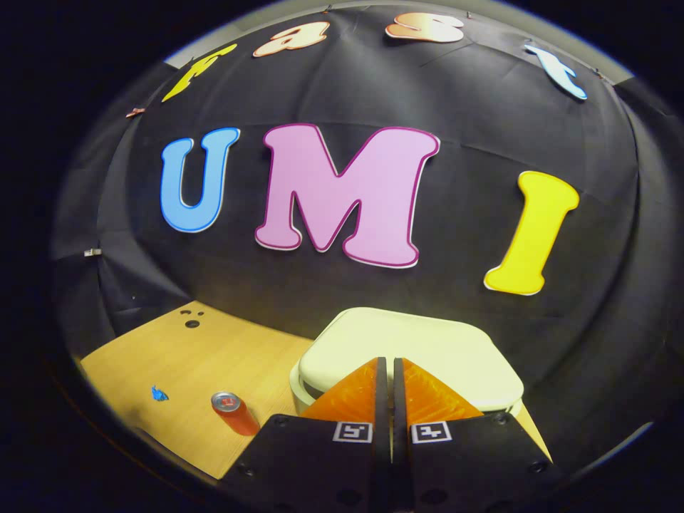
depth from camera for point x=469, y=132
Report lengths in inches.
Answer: Approximately 12 in.
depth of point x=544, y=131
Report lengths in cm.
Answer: Approximately 25 cm.
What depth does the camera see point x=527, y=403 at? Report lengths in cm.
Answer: Approximately 44 cm.
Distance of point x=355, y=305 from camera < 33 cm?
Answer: No.
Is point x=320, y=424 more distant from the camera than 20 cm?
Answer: No.
